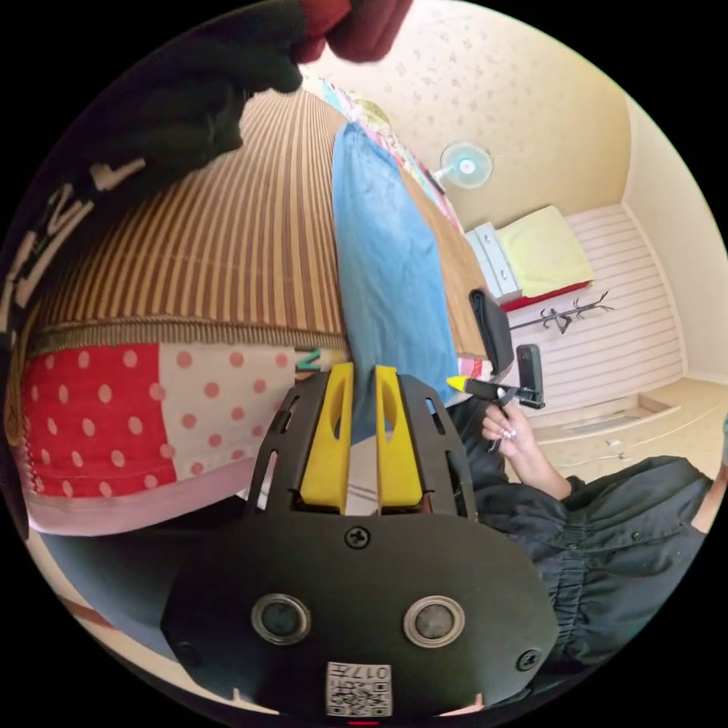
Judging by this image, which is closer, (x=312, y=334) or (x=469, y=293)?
(x=312, y=334)

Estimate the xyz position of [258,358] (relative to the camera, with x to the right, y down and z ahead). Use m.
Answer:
(-0.086, -0.011, 0.158)

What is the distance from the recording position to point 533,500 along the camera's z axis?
349 mm

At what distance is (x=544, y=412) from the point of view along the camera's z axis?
91.83 inches

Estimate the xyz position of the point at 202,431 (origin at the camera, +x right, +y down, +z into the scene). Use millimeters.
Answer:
(-121, 44, 126)

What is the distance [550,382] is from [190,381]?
345.5 cm

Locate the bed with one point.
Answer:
[189,250]

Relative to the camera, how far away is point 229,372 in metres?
0.141

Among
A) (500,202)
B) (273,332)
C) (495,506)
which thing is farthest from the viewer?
(500,202)

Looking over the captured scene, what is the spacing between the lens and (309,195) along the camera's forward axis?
23.7 cm

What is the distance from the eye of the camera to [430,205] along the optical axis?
34.45 inches

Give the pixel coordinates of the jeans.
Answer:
(382, 258)

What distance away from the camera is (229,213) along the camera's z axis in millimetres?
147

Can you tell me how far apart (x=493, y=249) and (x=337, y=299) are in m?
2.928

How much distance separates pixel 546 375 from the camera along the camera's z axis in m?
2.325

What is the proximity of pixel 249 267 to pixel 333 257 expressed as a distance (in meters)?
0.117

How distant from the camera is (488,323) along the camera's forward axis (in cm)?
81.6

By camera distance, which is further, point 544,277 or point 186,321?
point 544,277
